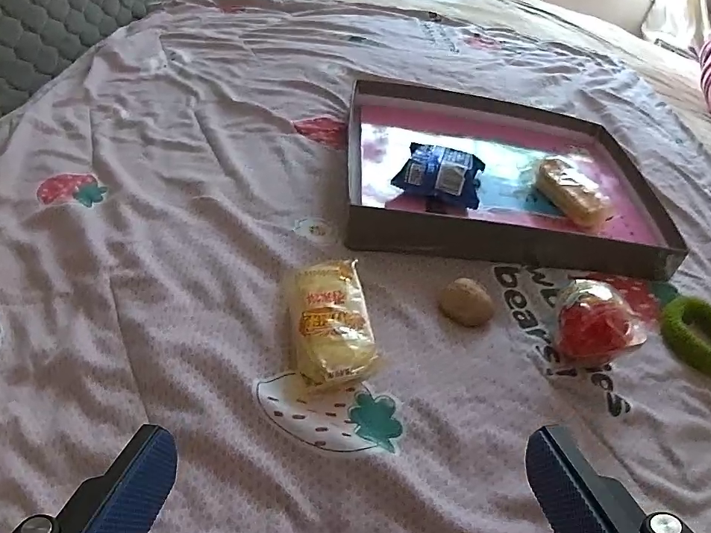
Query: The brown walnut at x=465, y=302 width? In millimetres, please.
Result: 37 mm
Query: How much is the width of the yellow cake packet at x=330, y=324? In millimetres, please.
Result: 44 mm
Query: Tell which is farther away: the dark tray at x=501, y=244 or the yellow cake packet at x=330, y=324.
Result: the dark tray
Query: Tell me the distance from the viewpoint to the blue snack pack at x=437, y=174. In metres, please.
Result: 0.360 m
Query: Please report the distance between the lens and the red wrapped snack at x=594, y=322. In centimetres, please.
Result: 24.8 cm
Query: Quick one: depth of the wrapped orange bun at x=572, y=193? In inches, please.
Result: 14.4 in
